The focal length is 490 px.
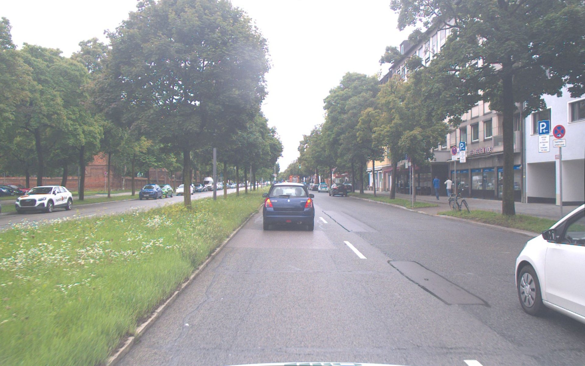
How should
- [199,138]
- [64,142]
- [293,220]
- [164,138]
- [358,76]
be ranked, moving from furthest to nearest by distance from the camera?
[358,76]
[64,142]
[164,138]
[199,138]
[293,220]

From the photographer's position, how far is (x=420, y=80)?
19.6m

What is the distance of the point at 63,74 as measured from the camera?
34.9 meters

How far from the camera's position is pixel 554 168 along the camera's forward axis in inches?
1203

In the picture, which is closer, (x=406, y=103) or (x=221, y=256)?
(x=221, y=256)

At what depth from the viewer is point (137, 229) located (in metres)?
11.5

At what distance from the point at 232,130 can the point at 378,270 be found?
587 inches

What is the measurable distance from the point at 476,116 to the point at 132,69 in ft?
92.9

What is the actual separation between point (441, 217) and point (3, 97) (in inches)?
962

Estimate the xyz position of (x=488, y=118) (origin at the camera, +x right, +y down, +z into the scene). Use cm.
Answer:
(1389, -425, 3578)

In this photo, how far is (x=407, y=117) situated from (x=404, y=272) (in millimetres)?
26260

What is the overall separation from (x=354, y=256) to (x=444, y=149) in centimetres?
3616

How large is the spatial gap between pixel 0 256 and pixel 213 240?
389 cm

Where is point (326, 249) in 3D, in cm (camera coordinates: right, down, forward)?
(69, 154, 1154)

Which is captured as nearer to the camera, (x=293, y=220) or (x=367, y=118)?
(x=293, y=220)

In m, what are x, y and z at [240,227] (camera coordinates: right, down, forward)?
(-1.80, 1.45, 15.71)

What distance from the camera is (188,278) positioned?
7.19 m

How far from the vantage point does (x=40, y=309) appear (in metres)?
4.69

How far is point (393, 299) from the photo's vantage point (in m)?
6.52

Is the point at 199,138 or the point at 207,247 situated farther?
the point at 199,138

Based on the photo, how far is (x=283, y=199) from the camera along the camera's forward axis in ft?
49.6

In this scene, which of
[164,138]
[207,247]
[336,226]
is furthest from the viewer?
[164,138]

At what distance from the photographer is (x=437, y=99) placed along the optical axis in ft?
58.0
